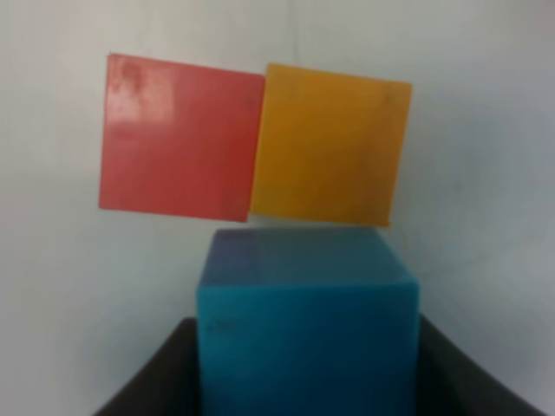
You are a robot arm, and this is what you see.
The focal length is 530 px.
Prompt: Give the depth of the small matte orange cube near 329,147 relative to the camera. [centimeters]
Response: 14.3cm

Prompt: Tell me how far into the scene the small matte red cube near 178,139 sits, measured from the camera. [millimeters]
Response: 141mm

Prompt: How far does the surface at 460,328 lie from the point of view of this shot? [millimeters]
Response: 202mm

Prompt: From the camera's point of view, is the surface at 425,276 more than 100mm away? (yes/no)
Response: yes

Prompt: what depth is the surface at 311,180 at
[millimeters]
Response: 144mm

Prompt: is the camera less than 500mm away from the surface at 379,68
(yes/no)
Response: yes

